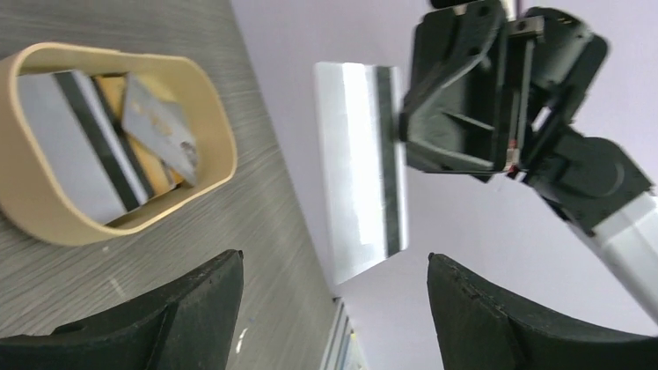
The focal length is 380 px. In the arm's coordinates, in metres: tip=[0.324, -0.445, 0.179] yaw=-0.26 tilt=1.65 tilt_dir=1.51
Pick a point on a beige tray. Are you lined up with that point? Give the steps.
Beige tray: at (7, 156)
Where the gripper would land if lowered straight down: (334, 259)
Gap right in the picture ≈ -0.073 m
Gap up in the picture ≈ 0.038 m
Picture right, in the arm's axes = (cos(yaw), sin(yaw)) = (cos(-0.26), sin(-0.26)) = (0.966, -0.257)
Picture up, in the arm's axes = (-sin(yaw), cos(yaw)) = (0.257, 0.966)
Move = gap right × picture right + gap up × picture up = -0.073 × (0.966, -0.257) + 0.038 × (0.257, 0.966) = (-0.061, 0.055) m
Goal = tip + move = (0.324, -0.445) + (-0.061, 0.055) = (0.263, -0.390) m
Distance to move = √((-0.061)² + 0.055²) = 0.082 m
Lined up (within 0.02 m)? 0.082 ≥ 0.02, so no
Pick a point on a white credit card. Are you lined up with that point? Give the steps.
White credit card: at (157, 128)
Where the gripper would land if lowered straight down: (334, 259)
Gap right in the picture ≈ -0.030 m
Gap up in the picture ≈ 0.160 m
Picture right, in the arm's axes = (cos(yaw), sin(yaw)) = (cos(-0.26), sin(-0.26)) = (0.966, -0.257)
Picture up, in the arm's axes = (-sin(yaw), cos(yaw)) = (0.257, 0.966)
Move = gap right × picture right + gap up × picture up = -0.030 × (0.966, -0.257) + 0.160 × (0.257, 0.966) = (0.012, 0.162) m
Goal = tip + move = (0.324, -0.445) + (0.012, 0.162) = (0.336, -0.283) m
Distance to move = √(0.012² + 0.162²) = 0.162 m
Lined up (within 0.02 m)? 0.162 ≥ 0.02, so no
